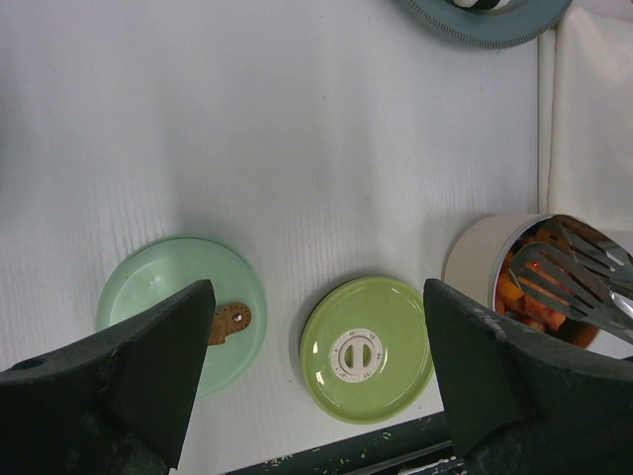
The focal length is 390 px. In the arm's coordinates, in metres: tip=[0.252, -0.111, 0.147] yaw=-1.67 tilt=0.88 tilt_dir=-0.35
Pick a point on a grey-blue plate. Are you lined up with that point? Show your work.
Grey-blue plate: at (506, 27)
Where the gripper would land if lowered vertically: (264, 258)
Error right in the image ~ 0.193 m
Error up in the image ~ 0.182 m
Image right, in the arm's axes = (cos(yaw), sin(yaw)) = (cos(-1.67), sin(-1.67)) = (-0.099, -0.995)
Image up, in the arm's axes = (-sin(yaw), cos(yaw)) = (0.995, -0.099)
Move = error right * image right + error up * image up = 0.193 * (-0.099, -0.995) + 0.182 * (0.995, -0.099) = (0.162, -0.210) m
New position = tip + move = (0.252, -0.111) + (0.162, -0.210) = (0.414, -0.321) m
Length of the move = sqrt(0.162**2 + (-0.210)**2) = 0.265 m
Lined up (within 0.02 m)? 0.265 >= 0.02, so no
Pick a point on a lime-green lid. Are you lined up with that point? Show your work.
Lime-green lid: at (366, 353)
Where the gripper would land if lowered vertically: (264, 258)
Error right in the image ~ 0.077 m
Error up in the image ~ -0.076 m
Image right, in the arm's axes = (cos(yaw), sin(yaw)) = (cos(-1.67), sin(-1.67)) = (-0.099, -0.995)
Image up, in the arm's axes = (-sin(yaw), cos(yaw)) = (0.995, -0.099)
Move = error right * image right + error up * image up = 0.077 * (-0.099, -0.995) + (-0.076) * (0.995, -0.099) = (-0.083, -0.069) m
New position = tip + move = (0.252, -0.111) + (-0.083, -0.069) = (0.169, -0.180) m
Length of the move = sqrt((-0.083)**2 + (-0.069)**2) = 0.108 m
Lined up (within 0.02 m)? 0.108 >= 0.02, so no
